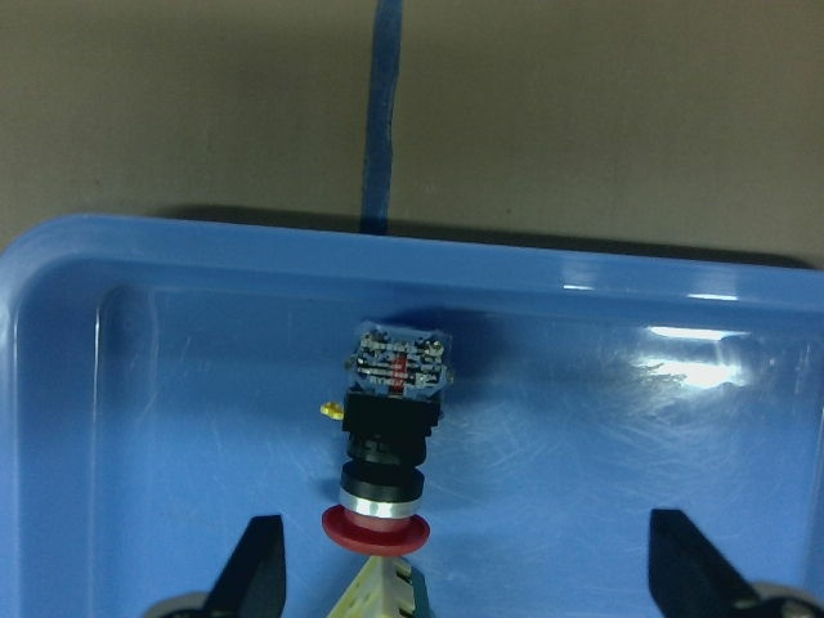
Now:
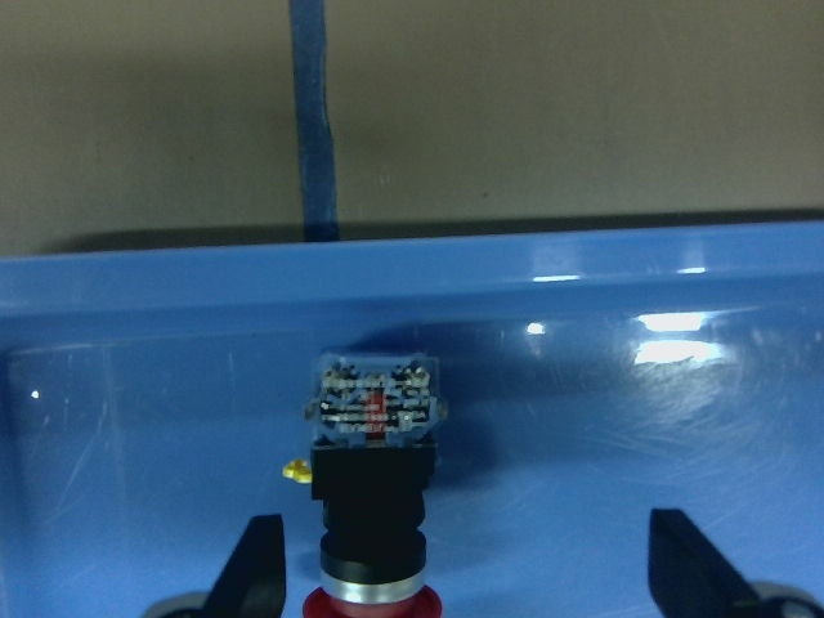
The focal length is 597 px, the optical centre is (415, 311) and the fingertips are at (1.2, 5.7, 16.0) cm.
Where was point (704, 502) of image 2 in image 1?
[656, 486]
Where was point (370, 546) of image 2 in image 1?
[380, 473]
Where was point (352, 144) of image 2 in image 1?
[407, 157]
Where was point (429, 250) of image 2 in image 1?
[456, 252]
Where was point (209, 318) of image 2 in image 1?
[277, 282]
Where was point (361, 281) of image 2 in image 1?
[400, 269]
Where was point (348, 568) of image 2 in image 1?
[361, 487]
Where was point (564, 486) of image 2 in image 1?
[542, 455]
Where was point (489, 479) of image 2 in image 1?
[482, 440]
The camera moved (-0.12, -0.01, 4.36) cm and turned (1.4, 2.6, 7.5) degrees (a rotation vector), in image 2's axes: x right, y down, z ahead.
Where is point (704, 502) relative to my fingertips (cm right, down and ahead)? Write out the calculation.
Match in image 1: (656, 486)
Lens distortion: small
Without the rotation = (656, 486) rotated by (-1.4, -2.6, -7.5) degrees = (648, 468)
Disparity in x = 648 − 704 = -56 px
Pixels from centre = 648 − 415 = 233 px
Depth = (focal length × move right − pixels from centre × move ahead) ÷ disparity = (597 × (-0.12) − 233 × 4.36) ÷ (-56) = (-71.64 − 1015.88) ÷ (-56) = -1087.52 ÷ (-56) = 19.4 cm
Right of the camera = (x − centre x) × depth ÷ focal length = (704 − 415) × 19.4 ÷ 597 = 9.4 cm
Down from the camera = (y − centre y) × depth ÷ focal length = (502 − 311) × 19.4 ÷ 597 = 6.2 cm
From the fingertips = (right, down, depth) − fingertips = (9.4, 6.2, 19.4) − (1.2, 5.7, 16.0) = (8.2, 0.5, 3.4) cm
Between the fingers? no
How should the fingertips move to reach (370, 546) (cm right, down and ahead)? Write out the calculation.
Match in image 1: (380, 473)
Lens distortion: small
Without the rotation = (380, 473) rotated by (-1.4, -2.6, -7.5) degrees = (375, 494)
Disparity in y = 494 − 546 = -52 px
Pixels from centre = 494 − 311 = 183 px
Depth = (focal length × move down − pixels from centre × move ahead) ÷ disparity = (597 × (-0.01) − 183 × 4.36) ÷ (-52) = (-5.97 − 797.88) ÷ (-52) = -803.85 ÷ (-52) = 15.5 cm
Right of the camera = (x − centre x) × depth ÷ focal length = (370 − 415) × 15.5 ÷ 597 = -1.2 cm
Down from the camera = (y − centre y) × depth ÷ focal length = (546 − 311) × 15.5 ÷ 597 = 6.1 cm
From the fingertips = (right, down, depth) − fingertips = (-1.2, 6.1, 15.5) − (1.2, 5.7, 16.0) = (-2.4, 0.4, -0.5) cm
Between the fingers? maybe
